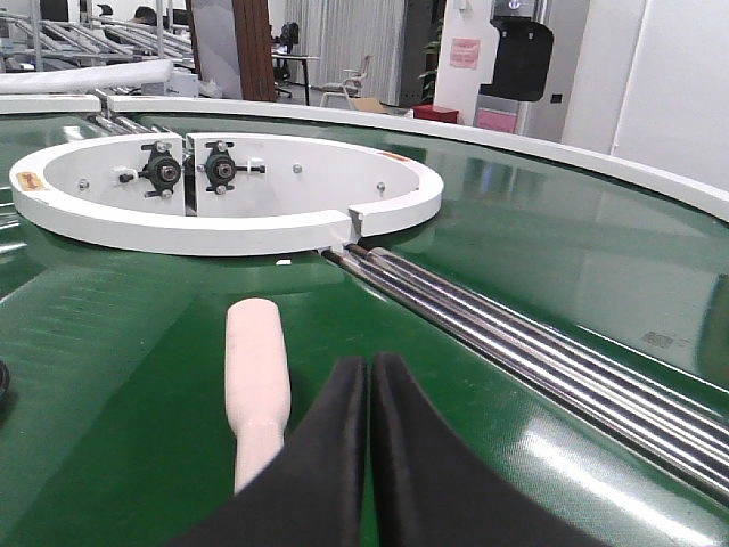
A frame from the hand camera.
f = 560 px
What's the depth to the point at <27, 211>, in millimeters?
679 mm
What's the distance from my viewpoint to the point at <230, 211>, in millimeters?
1180 mm
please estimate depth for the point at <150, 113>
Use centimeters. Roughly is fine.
157 cm
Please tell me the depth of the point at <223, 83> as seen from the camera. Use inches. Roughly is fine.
88 in
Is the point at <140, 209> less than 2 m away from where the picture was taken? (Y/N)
Y
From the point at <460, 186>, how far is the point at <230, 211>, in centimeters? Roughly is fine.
48 cm
